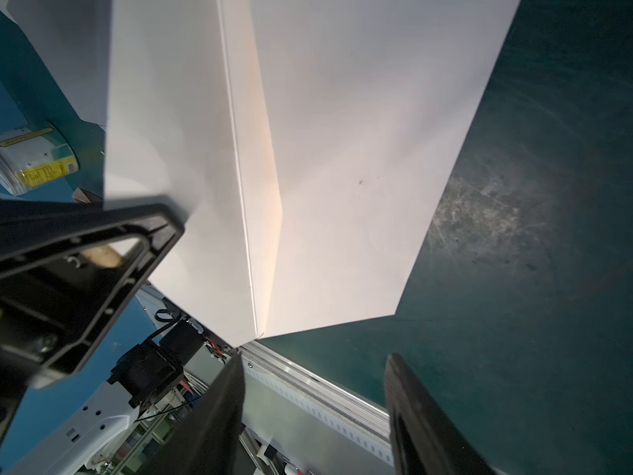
Input: Distance, the surface at (129,123) to the paper near (340,164), in m?
Output: 0.107 m
Input: Distance, the surface at (402,57) to the surface at (134,214), in m?
Output: 0.128 m
Input: Distance, the surface at (580,257) to the surface at (501,403), in m?
Output: 0.139 m
Input: Distance, the surface at (596,378) to the surface at (201,452), in m?
Output: 0.220 m
Input: So which is further, the surface at (129,123) or the paper near (340,164)?
Output: the paper near (340,164)
Input: Find the distance between the surface at (501,403) and the camera. Give it in m.
Output: 0.219 m
Input: Range to the surface at (580,257), in m?
Output: 0.136 m
Input: I'd like the distance from the camera to the surface at (402,57). Give it in m.
Output: 0.121 m
